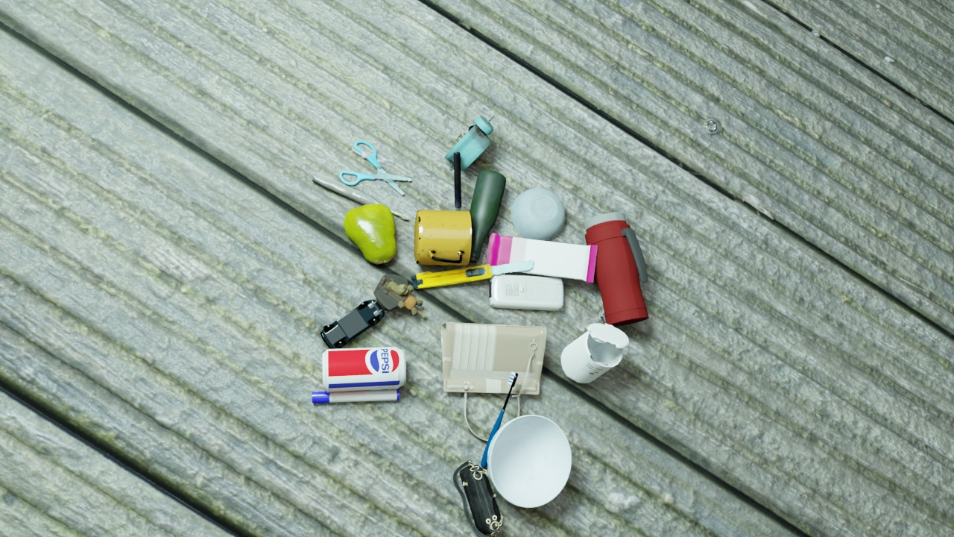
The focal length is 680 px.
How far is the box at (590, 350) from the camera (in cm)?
117.5
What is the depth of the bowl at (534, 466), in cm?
112.3
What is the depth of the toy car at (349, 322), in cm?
116.0
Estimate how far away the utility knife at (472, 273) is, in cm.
122.5
